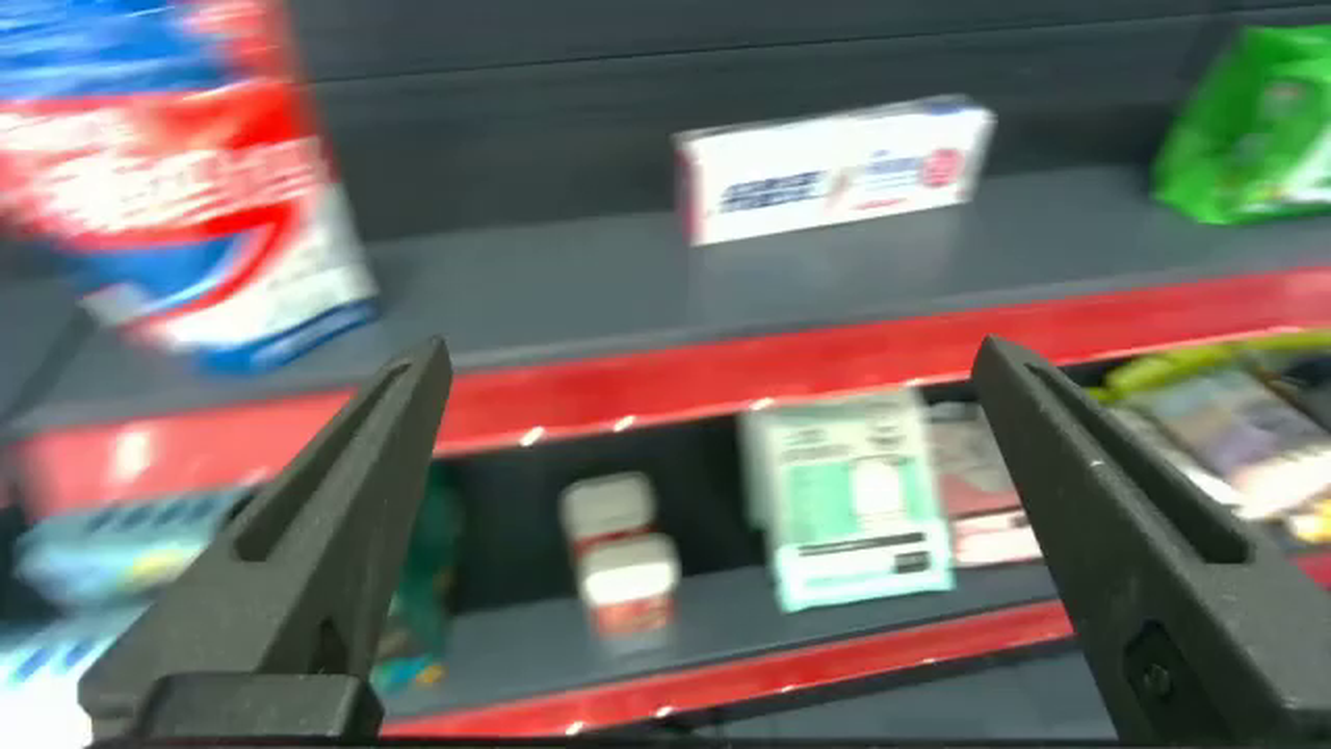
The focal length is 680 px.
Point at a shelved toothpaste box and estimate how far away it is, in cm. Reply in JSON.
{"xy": [787, 175], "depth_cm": 41.0}
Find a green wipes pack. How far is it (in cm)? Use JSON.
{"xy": [843, 496], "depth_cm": 69.8}
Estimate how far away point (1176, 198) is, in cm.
45.3
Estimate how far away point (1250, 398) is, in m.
0.797
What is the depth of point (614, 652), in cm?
66.1
